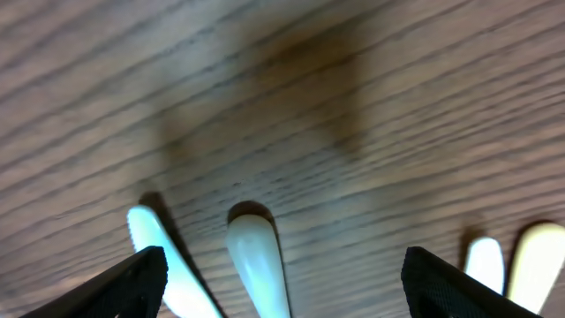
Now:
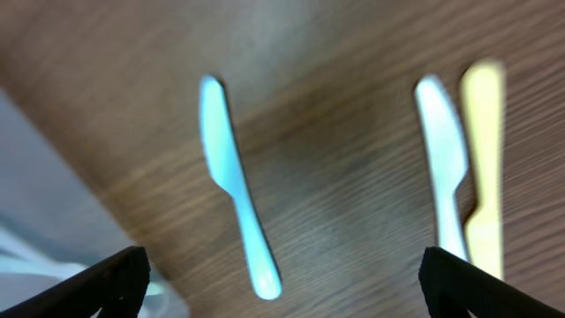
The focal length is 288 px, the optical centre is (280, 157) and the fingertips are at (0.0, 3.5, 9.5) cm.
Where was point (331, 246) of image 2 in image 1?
out of view
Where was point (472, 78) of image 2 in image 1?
[534, 237]
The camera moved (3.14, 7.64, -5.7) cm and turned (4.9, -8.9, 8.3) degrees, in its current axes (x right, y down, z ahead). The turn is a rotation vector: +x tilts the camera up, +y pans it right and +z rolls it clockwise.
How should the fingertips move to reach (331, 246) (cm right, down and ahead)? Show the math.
Match in image 1: out of view, so can't triangulate
Estimated depth ≈ 21.7 cm
Right of the camera = (x - centre x) × depth / focal length = (331 - 280) × 21.7 / 288 = 3.8 cm
Down from the camera = (y - centre y) × depth / focal length = (246 - 157) × 21.7 / 288 = 6.7 cm
Offset = (right, down, depth) - fingertips = (3.8, 6.7, 21.7) - (0.0, 3.5, 9.5) = (3.8, 3.2, 12.2) cm
If I closed now, would that point be between the fingertips? no
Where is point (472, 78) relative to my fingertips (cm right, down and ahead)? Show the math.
Match in image 1: (534, 237)
Lens distortion: small
Corrected for the turn = (534, 237) rotated by (-4.9, 8.9, -8.3) degrees = (649, 232)
Disparity in x = 649 - 472 = 177 px
Pixels from centre = 649 - 280 = 369 px
Depth = (focal length × move right - pixels from centre × move ahead) / disparity = (288 × 3.14 - 369 × (-5.7)) / 177 = (904.32 - (-2103.3)) / 177 = 3007.62 / 177 = 17.0 cm
Right of the camera ≈ 11.6 cm
Down from the camera ≈ -4.7 cm
Offset = (right, down, depth) - fingertips = (11.6, -4.7, 17.0) - (0.0, 3.5, 9.5) = (11.6, -8.2, 7.5) cm
If I closed now, would that point be between the fingertips? no
